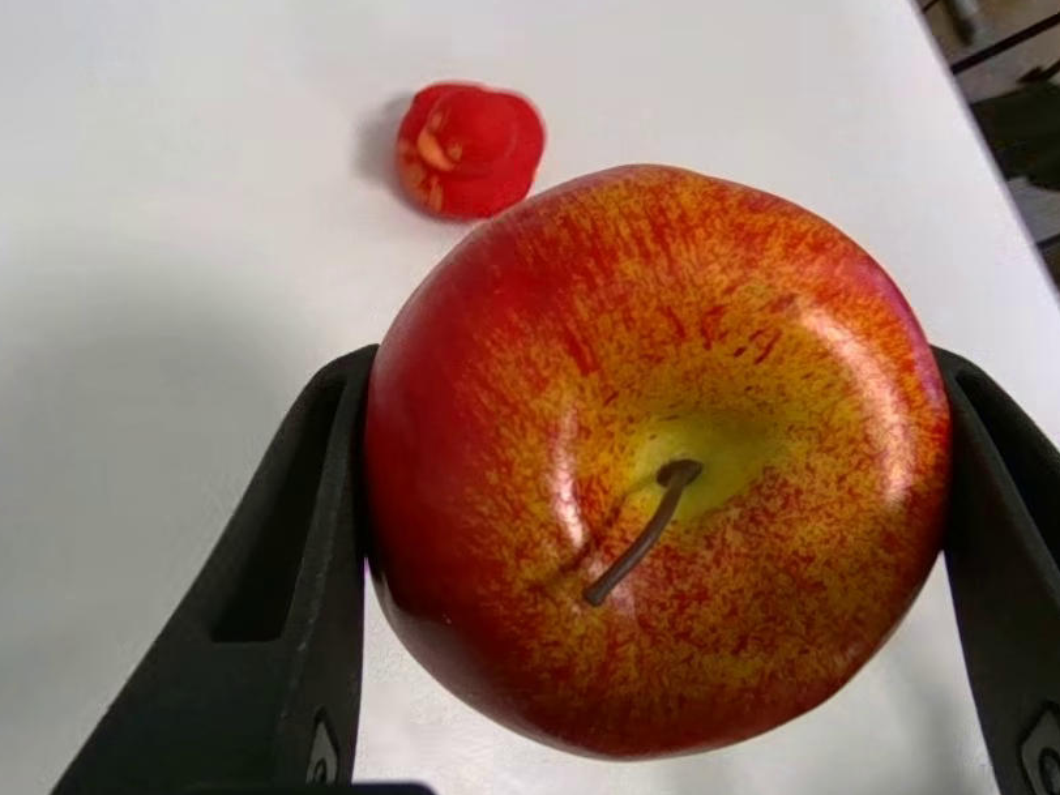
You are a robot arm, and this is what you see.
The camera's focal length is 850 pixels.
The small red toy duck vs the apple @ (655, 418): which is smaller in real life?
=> The small red toy duck
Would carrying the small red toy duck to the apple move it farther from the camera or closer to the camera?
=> Closer
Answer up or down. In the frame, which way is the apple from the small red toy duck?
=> Down
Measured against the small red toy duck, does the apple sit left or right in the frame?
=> Right
